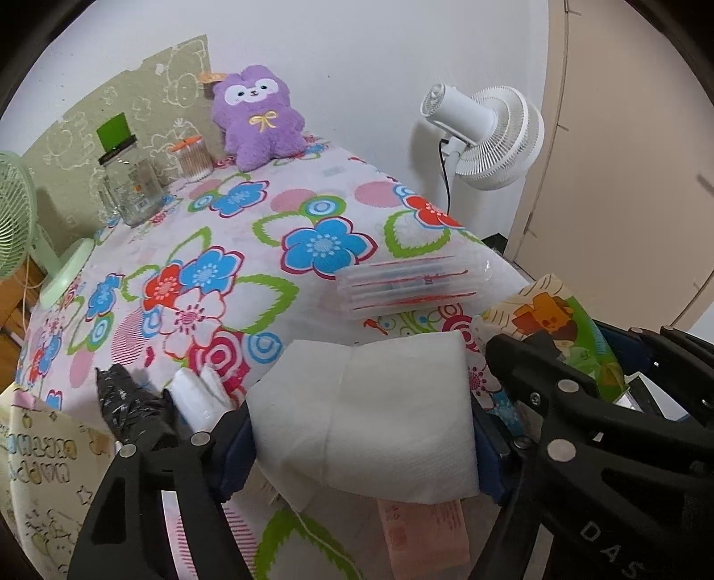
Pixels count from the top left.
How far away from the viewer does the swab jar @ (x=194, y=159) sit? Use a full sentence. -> Along the camera's viewing axis, the swab jar @ (x=194, y=159) is 0.353 meters out.
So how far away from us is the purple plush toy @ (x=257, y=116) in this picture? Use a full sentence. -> In camera coordinates, the purple plush toy @ (x=257, y=116) has a depth of 0.323 meters.
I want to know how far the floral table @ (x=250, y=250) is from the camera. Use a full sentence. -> Seen from the camera, the floral table @ (x=250, y=250) lies at a depth of 0.236 meters.
